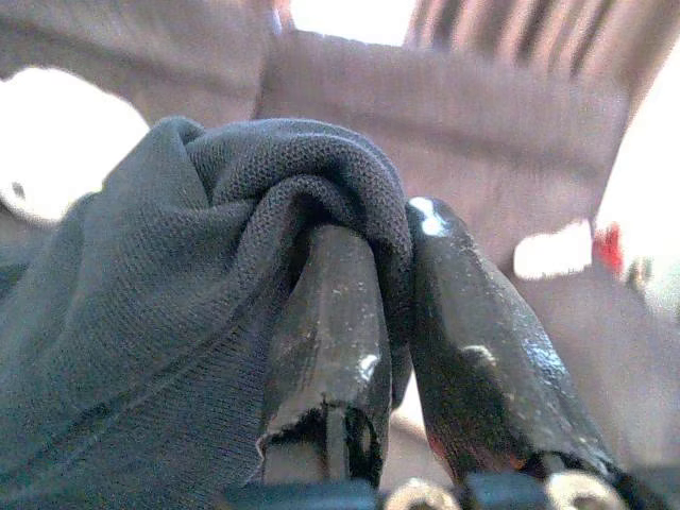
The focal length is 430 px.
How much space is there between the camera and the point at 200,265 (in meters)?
0.08

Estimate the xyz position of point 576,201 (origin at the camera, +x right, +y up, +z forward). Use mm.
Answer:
(541, 113, 986)

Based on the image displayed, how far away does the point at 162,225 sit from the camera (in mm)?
81

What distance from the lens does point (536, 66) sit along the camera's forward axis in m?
0.97

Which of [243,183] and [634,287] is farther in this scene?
[634,287]

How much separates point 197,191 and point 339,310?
4.7cm

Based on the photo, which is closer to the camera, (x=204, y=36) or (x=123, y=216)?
(x=123, y=216)

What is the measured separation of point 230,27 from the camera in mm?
943

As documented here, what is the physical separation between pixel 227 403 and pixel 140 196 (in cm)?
4.6

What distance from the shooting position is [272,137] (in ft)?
0.28

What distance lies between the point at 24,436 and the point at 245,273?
0.05 metres

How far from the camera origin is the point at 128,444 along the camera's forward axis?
0.09 meters

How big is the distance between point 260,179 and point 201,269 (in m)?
0.02

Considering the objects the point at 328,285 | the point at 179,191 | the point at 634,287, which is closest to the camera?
the point at 328,285

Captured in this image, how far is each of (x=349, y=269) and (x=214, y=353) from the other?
0.111 ft

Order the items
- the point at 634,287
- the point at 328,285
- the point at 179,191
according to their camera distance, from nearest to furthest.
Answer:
the point at 328,285, the point at 179,191, the point at 634,287

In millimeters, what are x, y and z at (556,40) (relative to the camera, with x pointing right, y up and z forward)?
(494, 482, 984)

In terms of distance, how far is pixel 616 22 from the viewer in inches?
37.36

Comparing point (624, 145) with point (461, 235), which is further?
point (624, 145)

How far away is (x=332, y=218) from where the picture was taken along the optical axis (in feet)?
0.28

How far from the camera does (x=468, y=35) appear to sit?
99.6cm

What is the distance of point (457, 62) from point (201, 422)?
3.345 feet

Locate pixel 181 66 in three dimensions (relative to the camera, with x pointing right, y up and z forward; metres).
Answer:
(-0.351, 0.403, 0.938)
